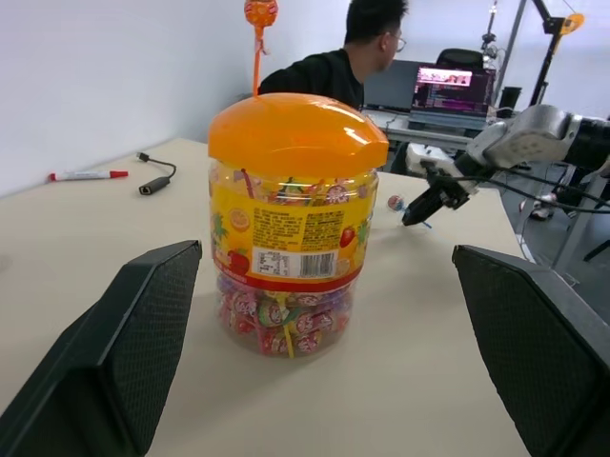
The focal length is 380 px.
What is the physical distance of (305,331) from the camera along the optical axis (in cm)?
31.1

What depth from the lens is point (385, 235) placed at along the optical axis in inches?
22.53

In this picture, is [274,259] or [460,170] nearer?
[274,259]

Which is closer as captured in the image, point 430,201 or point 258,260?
point 258,260

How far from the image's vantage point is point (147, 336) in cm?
6.7

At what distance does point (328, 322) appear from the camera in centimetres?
31.8

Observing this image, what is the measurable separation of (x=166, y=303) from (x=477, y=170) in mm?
504

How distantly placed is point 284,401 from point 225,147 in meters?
0.21

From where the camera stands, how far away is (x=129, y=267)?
0.07 metres

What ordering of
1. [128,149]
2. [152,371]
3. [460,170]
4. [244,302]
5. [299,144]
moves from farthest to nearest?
[128,149], [460,170], [244,302], [299,144], [152,371]

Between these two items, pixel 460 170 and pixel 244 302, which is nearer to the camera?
pixel 244 302

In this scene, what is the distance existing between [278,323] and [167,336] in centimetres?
23.7

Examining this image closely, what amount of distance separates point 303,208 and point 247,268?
0.217 feet

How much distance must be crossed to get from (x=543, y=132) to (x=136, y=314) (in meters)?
0.48

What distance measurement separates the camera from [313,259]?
10.68 inches

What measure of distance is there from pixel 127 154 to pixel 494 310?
897mm

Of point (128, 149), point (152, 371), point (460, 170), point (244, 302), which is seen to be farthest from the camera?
point (128, 149)

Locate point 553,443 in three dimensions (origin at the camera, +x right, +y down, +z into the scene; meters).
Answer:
(0.043, 0.037, 0.064)

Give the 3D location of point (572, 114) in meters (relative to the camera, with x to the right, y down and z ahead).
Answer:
(0.303, -0.129, 0.424)

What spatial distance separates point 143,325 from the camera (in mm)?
66

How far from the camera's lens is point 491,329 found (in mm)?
82

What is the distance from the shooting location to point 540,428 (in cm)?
6.7

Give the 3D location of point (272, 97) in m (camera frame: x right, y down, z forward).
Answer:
(-0.024, -0.100, 0.289)
